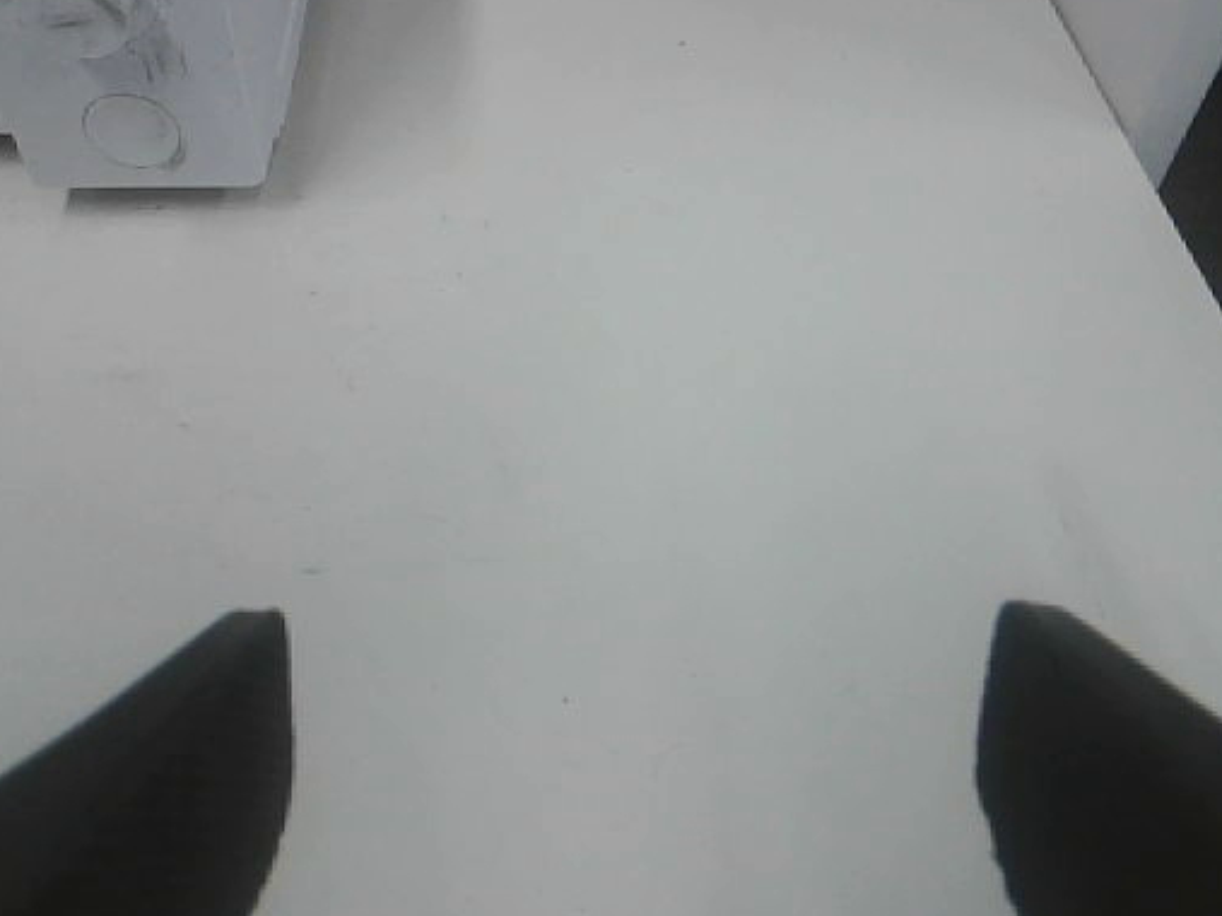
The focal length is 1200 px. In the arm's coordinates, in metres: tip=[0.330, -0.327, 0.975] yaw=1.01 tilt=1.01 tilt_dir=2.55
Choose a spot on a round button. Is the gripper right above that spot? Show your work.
Round button: pixel (133, 131)
Where the gripper would land: below the picture
Error right in the picture ~ -0.178 m
Error up in the picture ~ 0.319 m
Picture right, in the arm's axes = (cos(yaw), sin(yaw)) = (cos(1.01), sin(1.01)) = (0.532, 0.847)
Picture up, in the arm's axes = (-sin(yaw), cos(yaw)) = (-0.847, 0.532)
Move = error right * picture right + error up * picture up = -0.178 * (0.532, 0.847) + 0.319 * (-0.847, 0.532) = (-0.365, 0.019) m
Goal = tip + move = (0.330, -0.327) + (-0.365, 0.019) = (-0.035, -0.308) m
Distance to move = sqrt((-0.365)**2 + 0.019**2) = 0.365 m
Lined up (within 0.02 m)? 0.365 >= 0.02, so no
